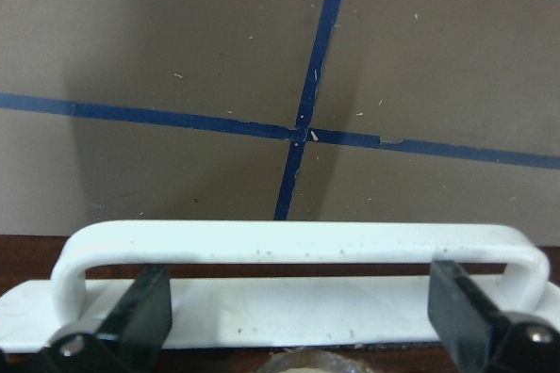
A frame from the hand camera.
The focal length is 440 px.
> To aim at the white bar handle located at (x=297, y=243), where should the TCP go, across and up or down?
1 millimetre left, then 14 millimetres up
